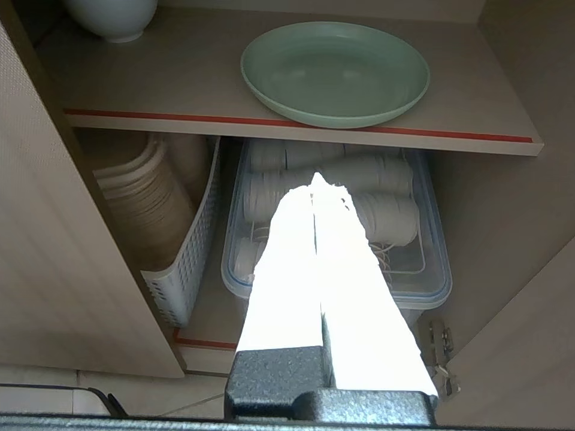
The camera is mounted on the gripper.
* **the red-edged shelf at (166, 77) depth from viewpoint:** 43.1 cm.
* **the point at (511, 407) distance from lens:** 42.0 cm.
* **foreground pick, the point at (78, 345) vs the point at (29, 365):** The point at (78, 345).
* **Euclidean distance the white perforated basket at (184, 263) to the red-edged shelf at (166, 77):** 27.4 cm.
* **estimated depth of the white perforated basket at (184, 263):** 58.0 cm.
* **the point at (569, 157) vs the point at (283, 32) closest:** The point at (569, 157).
